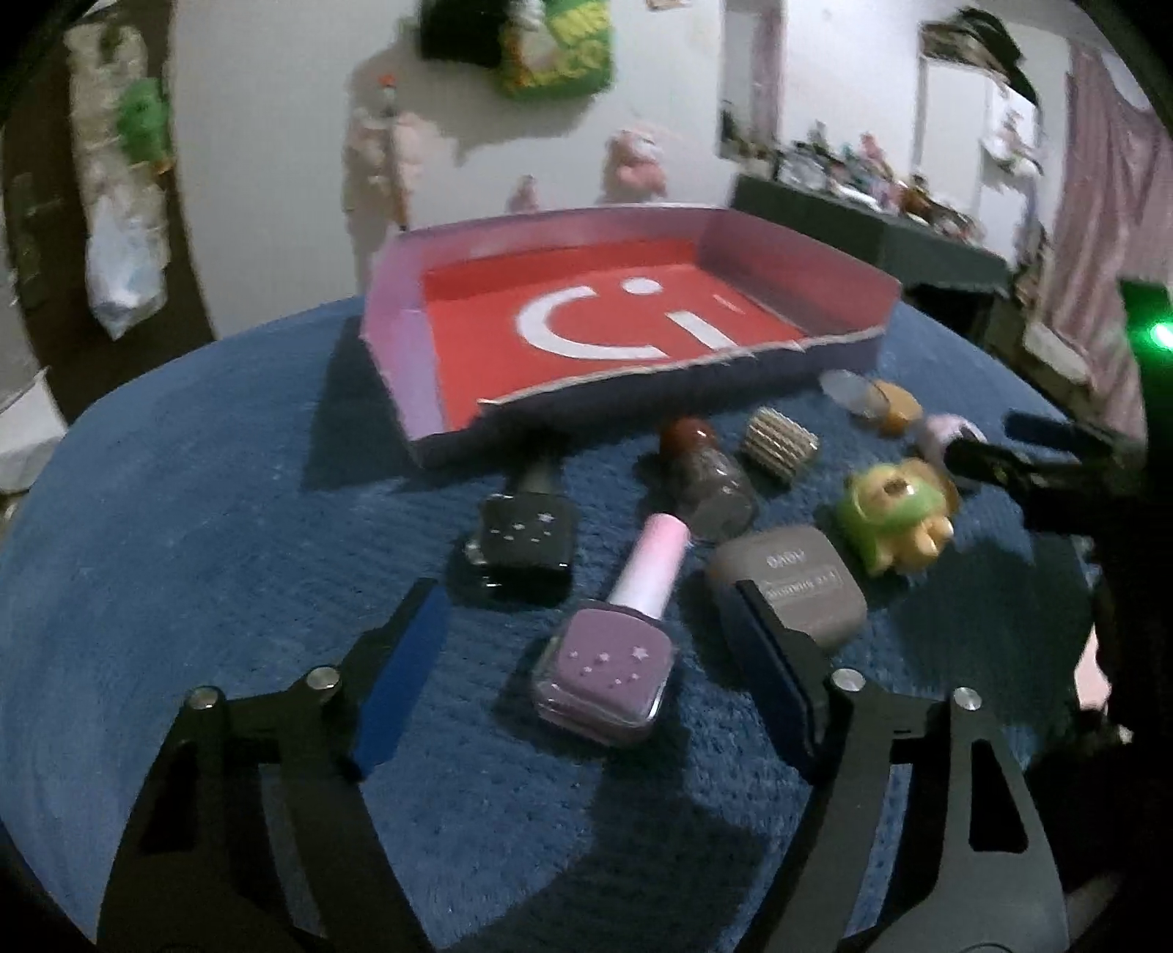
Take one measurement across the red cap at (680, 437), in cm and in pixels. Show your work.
True size ≈ 2.3 cm
Edge pixels: (659, 444), (711, 428)
Size in the image = √((711 - 659)² + (444 - 428)²) = 54 px
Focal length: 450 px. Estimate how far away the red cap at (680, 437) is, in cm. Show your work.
Depth = focal length × true size / size in the image = 450 × 2.3 / 54 = 19.2 cm
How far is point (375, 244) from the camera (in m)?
1.117
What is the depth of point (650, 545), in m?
0.146
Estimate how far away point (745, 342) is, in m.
0.288
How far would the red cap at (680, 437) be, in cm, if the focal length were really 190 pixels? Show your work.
Depth = focal length × true size / size in the image = 190 × 2.3 / 54 = 8.1 cm
